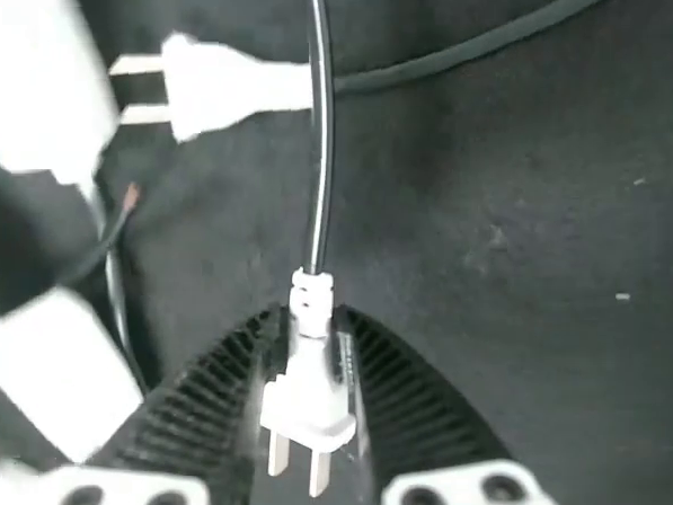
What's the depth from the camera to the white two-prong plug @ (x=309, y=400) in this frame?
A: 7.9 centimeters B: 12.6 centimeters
B
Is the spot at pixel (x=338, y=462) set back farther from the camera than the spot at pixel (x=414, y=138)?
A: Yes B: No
A
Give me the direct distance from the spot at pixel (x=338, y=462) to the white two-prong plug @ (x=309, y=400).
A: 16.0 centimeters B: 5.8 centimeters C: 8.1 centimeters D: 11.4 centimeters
C
